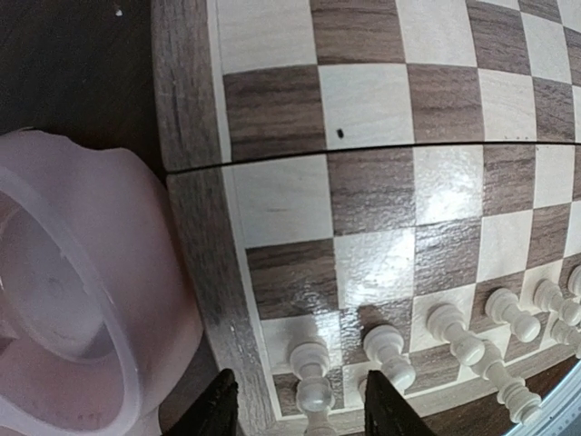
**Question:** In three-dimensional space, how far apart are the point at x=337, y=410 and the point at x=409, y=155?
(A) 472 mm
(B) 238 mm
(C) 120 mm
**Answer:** C

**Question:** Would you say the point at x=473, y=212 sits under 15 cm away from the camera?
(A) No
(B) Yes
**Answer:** B

